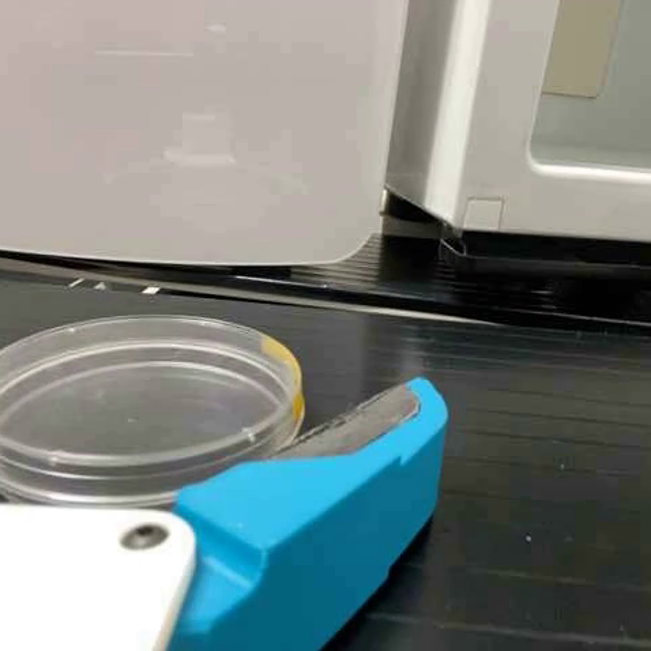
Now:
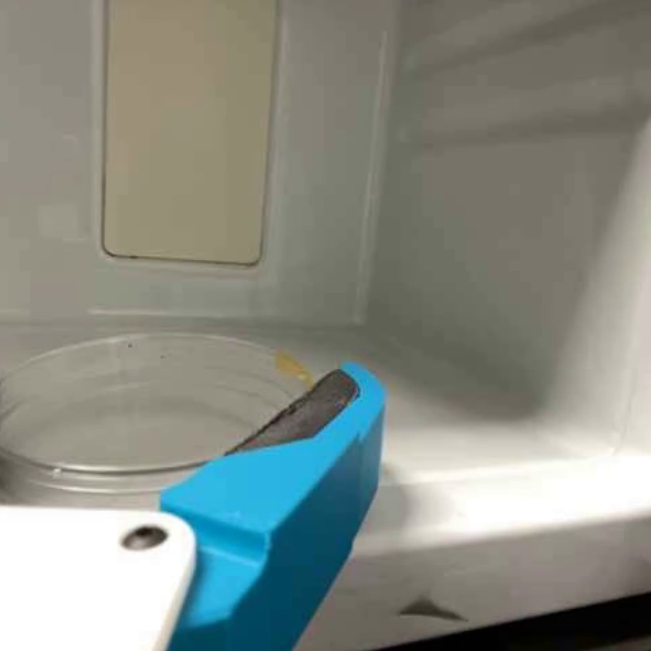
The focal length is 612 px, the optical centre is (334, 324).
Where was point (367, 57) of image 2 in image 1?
out of view
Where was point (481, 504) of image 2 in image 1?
out of view
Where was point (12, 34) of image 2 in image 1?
out of view
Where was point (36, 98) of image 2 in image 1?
out of view
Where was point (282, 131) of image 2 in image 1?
out of view
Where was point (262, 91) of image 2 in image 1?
out of view
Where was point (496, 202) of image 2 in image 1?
out of view
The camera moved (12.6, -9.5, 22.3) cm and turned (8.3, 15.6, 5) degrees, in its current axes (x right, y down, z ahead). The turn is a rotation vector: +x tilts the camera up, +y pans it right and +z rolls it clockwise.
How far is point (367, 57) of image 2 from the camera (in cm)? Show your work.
Match in image 1: out of view, so can't triangulate
Depth by eye ≈ 41.2 cm
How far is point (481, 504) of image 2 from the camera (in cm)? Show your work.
Match in image 1: out of view, so can't triangulate
Depth by eye ≈ 18.8 cm
